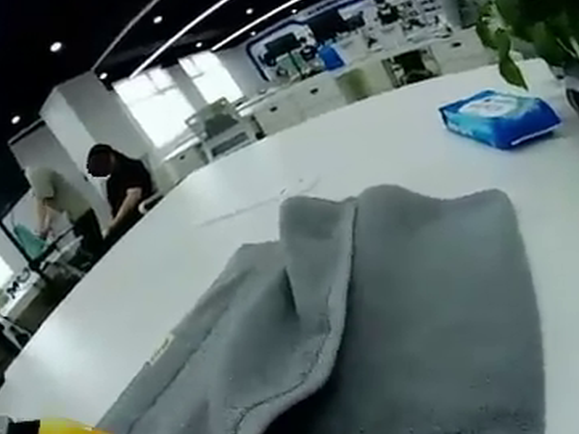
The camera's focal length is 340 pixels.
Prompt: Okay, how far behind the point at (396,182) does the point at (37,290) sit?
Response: about 125.9 cm

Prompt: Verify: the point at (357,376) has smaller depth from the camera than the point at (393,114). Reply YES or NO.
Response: YES

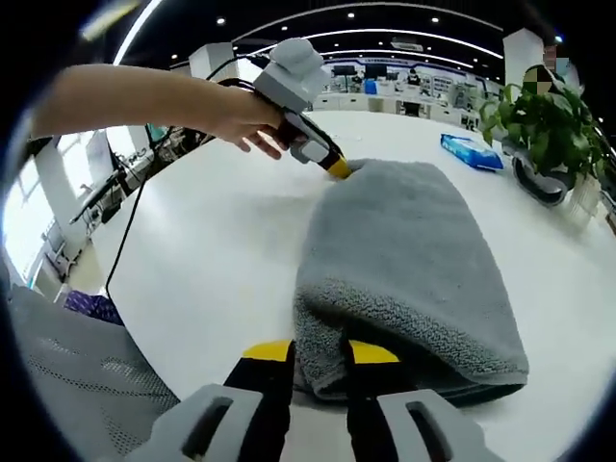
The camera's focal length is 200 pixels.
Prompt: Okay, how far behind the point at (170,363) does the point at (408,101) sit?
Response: about 189.0 cm

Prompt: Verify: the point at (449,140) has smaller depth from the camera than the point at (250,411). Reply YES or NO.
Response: NO

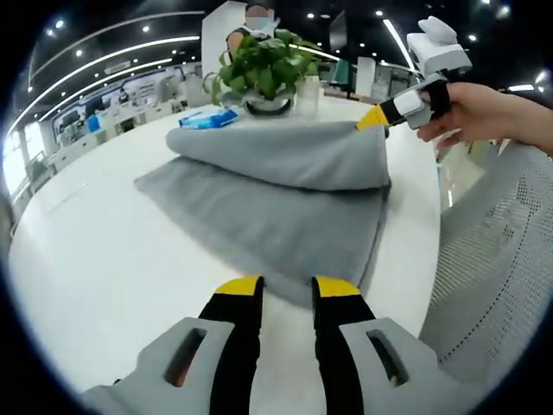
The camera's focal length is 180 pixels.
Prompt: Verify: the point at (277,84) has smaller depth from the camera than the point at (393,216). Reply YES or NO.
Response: NO

